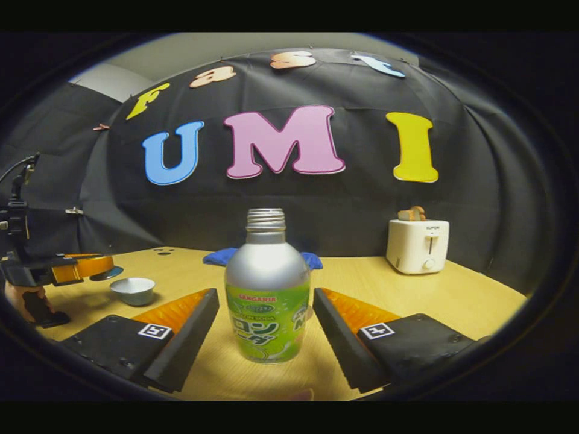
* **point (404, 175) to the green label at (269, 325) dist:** 65 centimetres
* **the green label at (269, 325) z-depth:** 14 centimetres
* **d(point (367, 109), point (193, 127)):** 68 centimetres
